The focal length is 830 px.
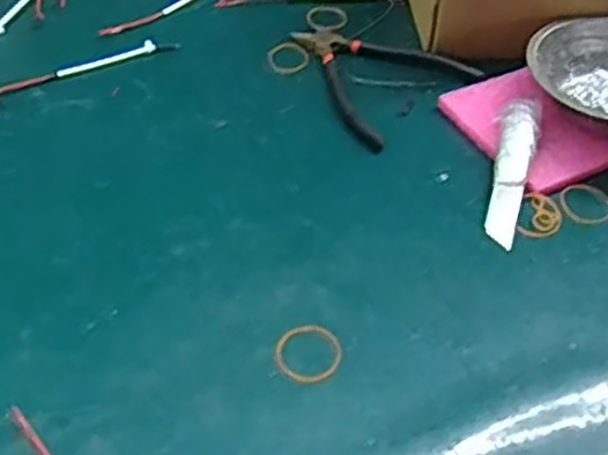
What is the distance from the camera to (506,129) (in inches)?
21.57

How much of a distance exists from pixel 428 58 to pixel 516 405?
0.293 meters

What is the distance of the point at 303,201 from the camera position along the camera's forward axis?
1.714ft

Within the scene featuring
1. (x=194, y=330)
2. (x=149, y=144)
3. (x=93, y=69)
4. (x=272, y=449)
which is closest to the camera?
(x=272, y=449)

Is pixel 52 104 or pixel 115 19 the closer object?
pixel 52 104

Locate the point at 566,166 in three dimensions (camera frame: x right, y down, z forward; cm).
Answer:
(17.3, -4.0, 54.0)

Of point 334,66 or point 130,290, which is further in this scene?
point 334,66

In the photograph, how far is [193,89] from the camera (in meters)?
0.607

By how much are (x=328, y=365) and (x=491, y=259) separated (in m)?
0.126

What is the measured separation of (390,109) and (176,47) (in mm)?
176

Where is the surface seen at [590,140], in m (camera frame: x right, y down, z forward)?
(0.191, -0.058, 0.546)

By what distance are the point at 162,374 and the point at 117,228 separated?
0.109m

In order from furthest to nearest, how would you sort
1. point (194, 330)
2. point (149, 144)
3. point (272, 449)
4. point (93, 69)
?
point (93, 69) → point (149, 144) → point (194, 330) → point (272, 449)

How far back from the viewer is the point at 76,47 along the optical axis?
627mm

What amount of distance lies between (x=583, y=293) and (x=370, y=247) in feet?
0.413

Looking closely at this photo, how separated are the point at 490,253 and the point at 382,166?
9.7 cm

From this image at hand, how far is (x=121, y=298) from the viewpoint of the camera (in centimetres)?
46.5

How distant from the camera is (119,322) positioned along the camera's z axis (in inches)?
17.87

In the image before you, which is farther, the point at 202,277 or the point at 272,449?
the point at 202,277

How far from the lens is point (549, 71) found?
1.940 feet

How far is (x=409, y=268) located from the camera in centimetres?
48.7

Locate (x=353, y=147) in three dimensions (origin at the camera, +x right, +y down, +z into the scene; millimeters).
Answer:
(34, -55, 562)

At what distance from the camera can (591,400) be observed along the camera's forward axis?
0.434 metres
